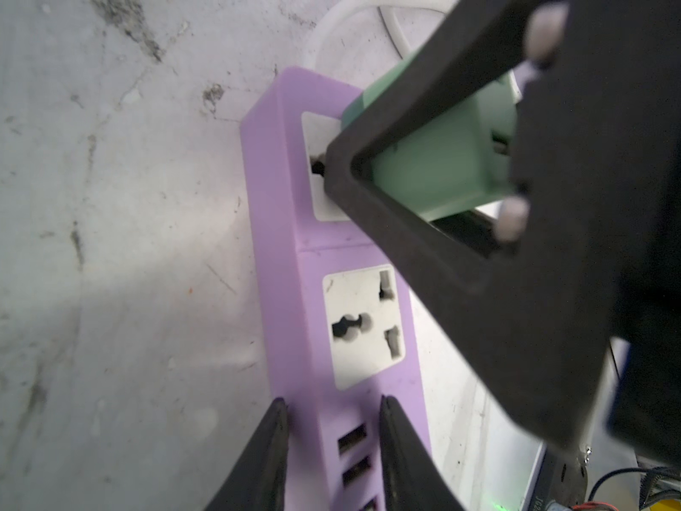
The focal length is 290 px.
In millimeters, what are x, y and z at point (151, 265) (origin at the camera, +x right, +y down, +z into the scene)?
(-59, 3, 88)

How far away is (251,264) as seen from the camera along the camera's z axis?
10.8cm

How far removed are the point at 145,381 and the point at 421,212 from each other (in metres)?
0.092

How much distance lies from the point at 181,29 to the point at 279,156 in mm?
61

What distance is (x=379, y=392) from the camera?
0.326 ft

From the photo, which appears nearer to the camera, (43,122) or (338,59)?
(43,122)

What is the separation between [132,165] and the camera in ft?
0.288

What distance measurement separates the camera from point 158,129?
9.3cm

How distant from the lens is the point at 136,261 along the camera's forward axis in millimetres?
86

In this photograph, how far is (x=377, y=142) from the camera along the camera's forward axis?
2.83 inches

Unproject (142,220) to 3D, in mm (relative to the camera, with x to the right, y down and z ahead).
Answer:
(-61, -10, 88)

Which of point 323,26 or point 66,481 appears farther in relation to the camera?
point 323,26

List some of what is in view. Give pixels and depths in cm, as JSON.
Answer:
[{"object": "purple power strip", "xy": [284, 265], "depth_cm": 9.3}]

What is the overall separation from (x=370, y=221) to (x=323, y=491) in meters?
0.075

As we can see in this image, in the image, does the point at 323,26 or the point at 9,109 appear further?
the point at 323,26

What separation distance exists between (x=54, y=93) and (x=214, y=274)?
6.4 centimetres

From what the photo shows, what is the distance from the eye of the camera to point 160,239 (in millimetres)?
91

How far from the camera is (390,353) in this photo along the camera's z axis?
106 millimetres
